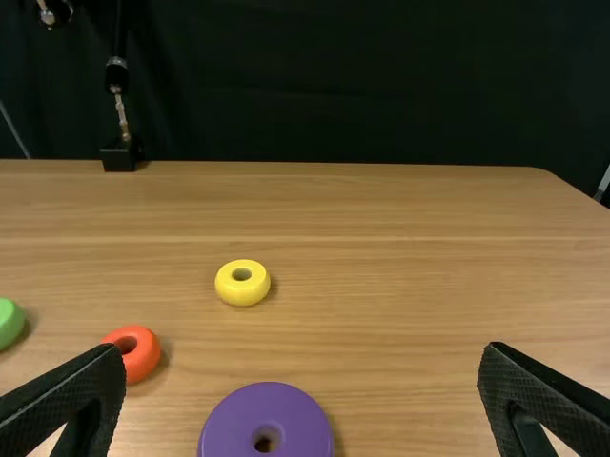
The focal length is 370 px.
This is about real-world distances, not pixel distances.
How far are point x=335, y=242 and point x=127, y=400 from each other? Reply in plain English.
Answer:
Somewhere around 0.252 metres.
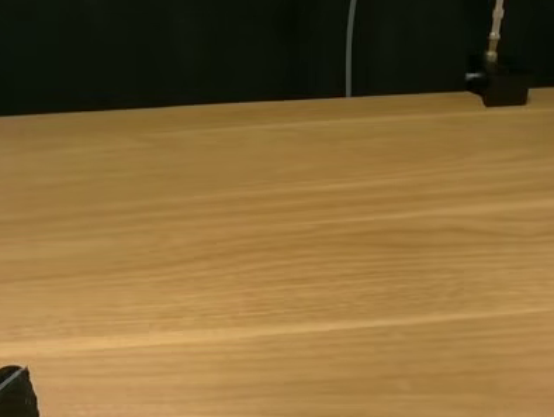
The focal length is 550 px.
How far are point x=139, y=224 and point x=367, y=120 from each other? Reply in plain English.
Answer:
Somewhere around 0.260 metres.
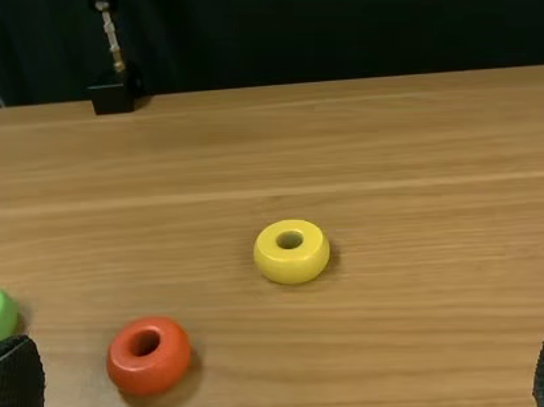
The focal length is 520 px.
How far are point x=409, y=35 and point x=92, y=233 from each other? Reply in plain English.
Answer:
Somewhere around 0.480 metres.
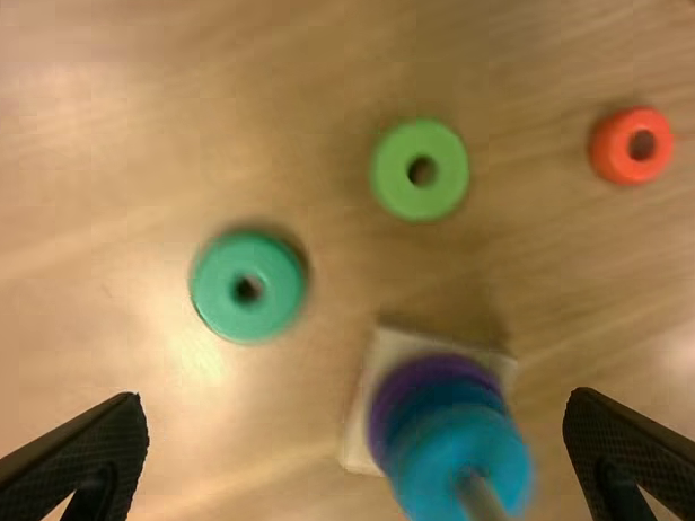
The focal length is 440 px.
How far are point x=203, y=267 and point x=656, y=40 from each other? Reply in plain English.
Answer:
Somewhere around 0.276 metres.
